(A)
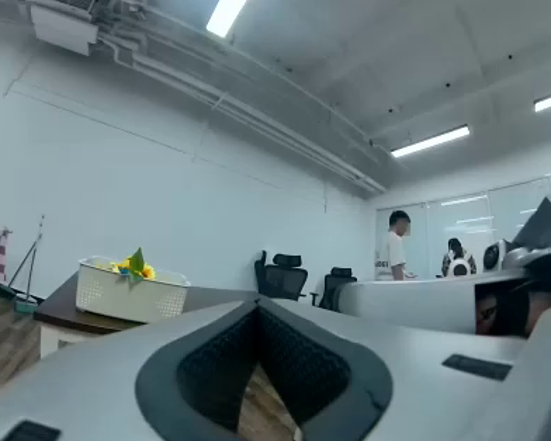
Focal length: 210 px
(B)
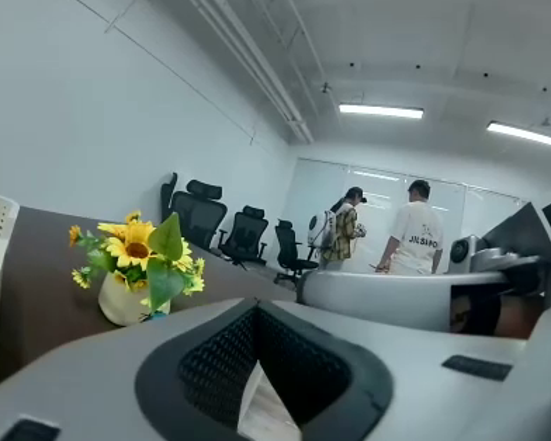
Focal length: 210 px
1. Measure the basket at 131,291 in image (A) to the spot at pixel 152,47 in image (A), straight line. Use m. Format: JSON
{"estimate_m": 2.91}
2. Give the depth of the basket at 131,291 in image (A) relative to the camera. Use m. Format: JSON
{"estimate_m": 0.53}
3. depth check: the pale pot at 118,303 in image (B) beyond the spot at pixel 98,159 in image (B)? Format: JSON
{"estimate": false}
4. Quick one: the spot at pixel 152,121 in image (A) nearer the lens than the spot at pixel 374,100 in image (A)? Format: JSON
{"estimate": true}
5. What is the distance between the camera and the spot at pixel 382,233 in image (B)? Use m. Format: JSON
{"estimate_m": 3.44}
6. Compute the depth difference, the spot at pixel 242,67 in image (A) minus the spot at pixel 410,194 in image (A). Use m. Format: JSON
{"estimate_m": -1.27}
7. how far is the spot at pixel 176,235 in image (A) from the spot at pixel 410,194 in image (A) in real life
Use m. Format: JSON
{"estimate_m": 4.01}
